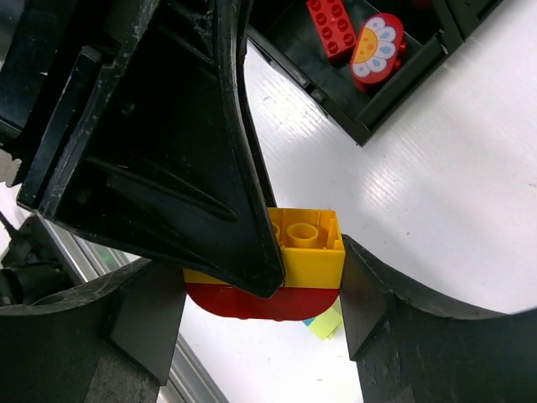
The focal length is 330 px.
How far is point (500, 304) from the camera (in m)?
0.29
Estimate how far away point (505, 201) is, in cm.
28.9
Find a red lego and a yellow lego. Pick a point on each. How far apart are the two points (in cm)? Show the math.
Red lego: at (334, 28), depth ≈ 31.7 cm
Yellow lego: at (308, 234), depth ≈ 14.1 cm
Difference in the image plane ≈ 18.5 cm
Depth difference = 31.7 − 14.1 = 17.6 cm
Straight-line distance = √(difference in the image plane² + depth difference²) = √(18.5² + 17.6²) = 25.5 cm
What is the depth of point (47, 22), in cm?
7.6
